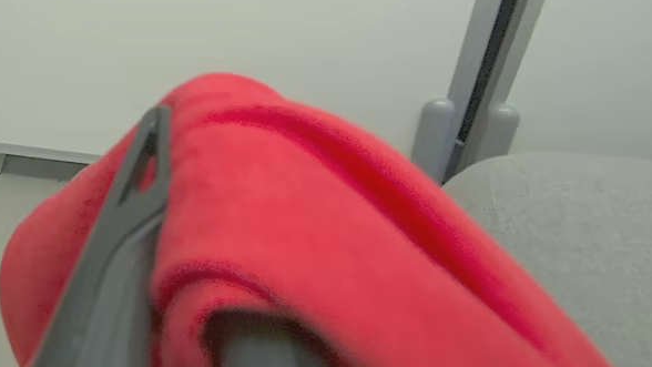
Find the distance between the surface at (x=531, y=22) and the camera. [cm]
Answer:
69.5 centimetres
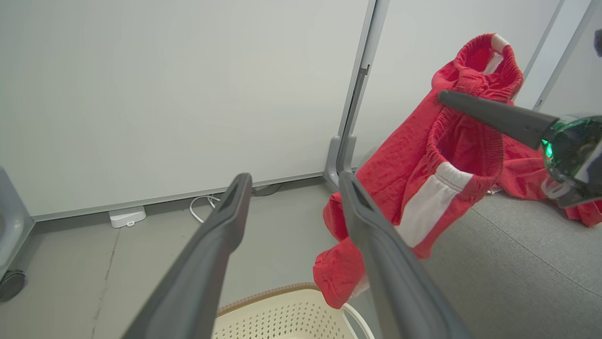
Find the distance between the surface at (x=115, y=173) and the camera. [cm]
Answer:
62.4 centimetres
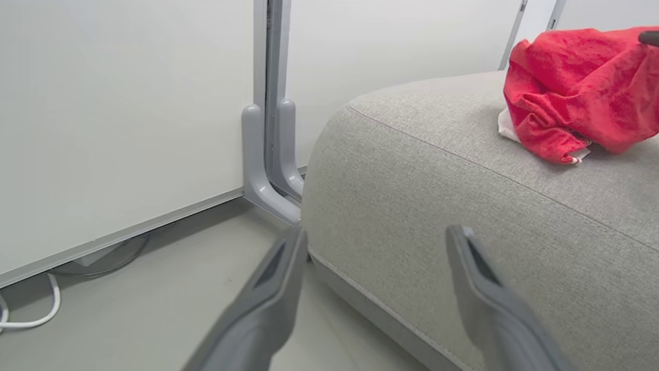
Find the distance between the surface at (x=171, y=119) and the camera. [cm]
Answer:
60.7 centimetres
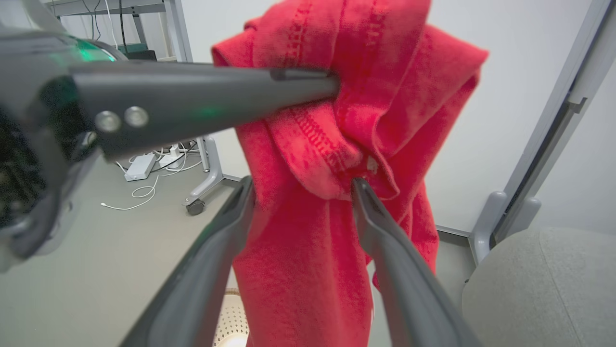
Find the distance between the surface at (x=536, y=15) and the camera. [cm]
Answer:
42.0 centimetres
